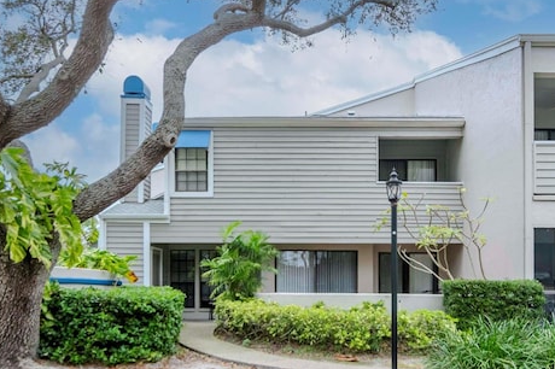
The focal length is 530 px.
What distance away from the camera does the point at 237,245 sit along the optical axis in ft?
36.4

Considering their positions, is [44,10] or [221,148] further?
[221,148]

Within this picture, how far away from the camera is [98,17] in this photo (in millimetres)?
6104

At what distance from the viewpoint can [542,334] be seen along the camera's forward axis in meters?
5.95

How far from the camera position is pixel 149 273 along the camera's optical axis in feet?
41.3

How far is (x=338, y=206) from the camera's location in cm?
1241

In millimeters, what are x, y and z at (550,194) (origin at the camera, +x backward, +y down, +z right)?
(-10382, 209, 5614)

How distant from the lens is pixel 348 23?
355 inches

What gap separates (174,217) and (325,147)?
3939mm

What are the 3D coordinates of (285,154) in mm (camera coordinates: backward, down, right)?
(-12611, -704, 200)

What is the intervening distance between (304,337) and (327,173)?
4894mm

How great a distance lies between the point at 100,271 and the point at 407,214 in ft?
22.0

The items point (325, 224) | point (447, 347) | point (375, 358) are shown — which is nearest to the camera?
point (447, 347)

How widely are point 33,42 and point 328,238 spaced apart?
7315 millimetres

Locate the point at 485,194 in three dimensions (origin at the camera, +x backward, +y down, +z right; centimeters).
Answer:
(-1123, 23, 458)

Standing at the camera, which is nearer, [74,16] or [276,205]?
[74,16]

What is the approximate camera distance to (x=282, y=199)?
41.2 feet

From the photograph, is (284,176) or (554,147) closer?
(554,147)

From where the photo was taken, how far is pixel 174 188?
1276cm

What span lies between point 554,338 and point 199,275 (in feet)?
31.9

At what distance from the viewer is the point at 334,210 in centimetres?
1241

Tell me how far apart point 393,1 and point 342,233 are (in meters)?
5.65

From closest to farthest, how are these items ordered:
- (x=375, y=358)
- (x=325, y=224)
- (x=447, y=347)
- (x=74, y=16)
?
(x=447, y=347)
(x=375, y=358)
(x=74, y=16)
(x=325, y=224)
